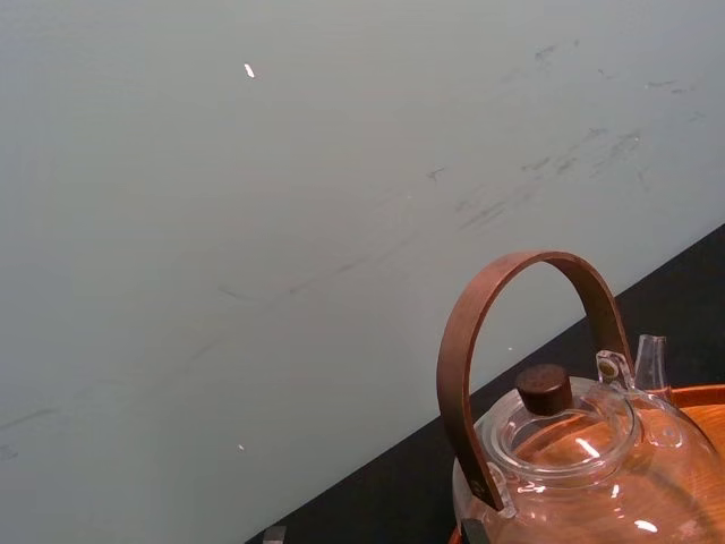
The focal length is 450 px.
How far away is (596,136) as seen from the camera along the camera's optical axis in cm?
45.0

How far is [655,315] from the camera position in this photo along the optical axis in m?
0.41

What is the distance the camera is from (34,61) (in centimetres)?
32.1

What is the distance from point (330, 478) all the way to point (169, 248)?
25.9cm

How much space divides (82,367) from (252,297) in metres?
0.14

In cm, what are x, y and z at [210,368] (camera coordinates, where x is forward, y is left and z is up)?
(38.4, 13.4, -8.3)

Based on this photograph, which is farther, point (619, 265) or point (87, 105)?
point (619, 265)

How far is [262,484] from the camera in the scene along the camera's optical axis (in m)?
0.41

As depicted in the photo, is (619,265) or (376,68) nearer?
(376,68)

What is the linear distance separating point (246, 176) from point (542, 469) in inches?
11.59

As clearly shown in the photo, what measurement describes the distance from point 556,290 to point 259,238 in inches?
11.55

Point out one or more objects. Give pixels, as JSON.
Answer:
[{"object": "clear glass teapot", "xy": [578, 465]}]

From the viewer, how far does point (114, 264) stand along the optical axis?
1.160 feet

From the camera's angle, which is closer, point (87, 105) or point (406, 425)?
point (87, 105)

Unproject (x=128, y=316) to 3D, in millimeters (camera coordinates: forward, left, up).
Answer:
(362, 192, -36)

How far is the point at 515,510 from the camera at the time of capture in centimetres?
20.3

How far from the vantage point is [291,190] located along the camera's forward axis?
0.38m

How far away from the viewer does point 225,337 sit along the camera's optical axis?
0.38 m
